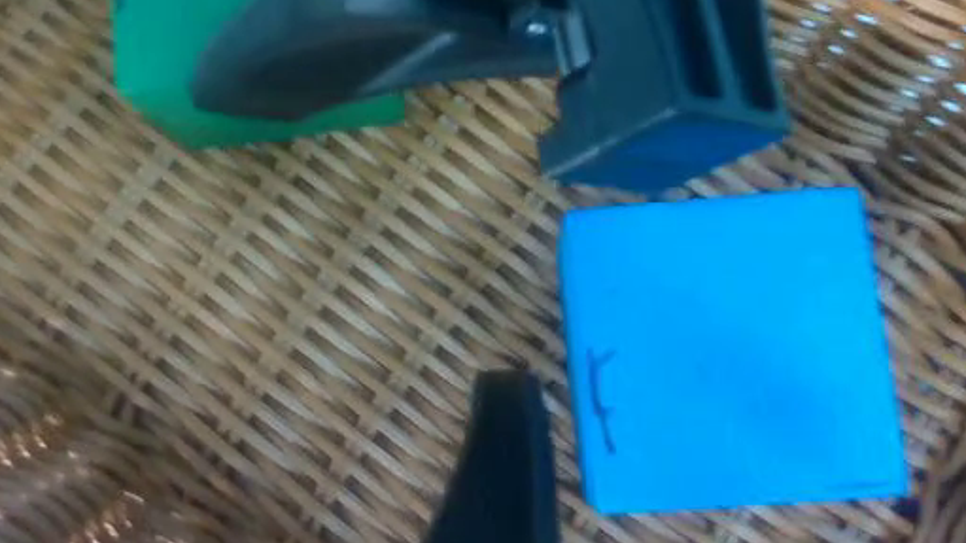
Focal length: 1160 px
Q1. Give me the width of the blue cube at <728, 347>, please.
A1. The estimated width of the blue cube at <728, 347> is 51mm.

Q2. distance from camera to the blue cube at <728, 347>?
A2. The camera is separated from the blue cube at <728, 347> by 189mm.

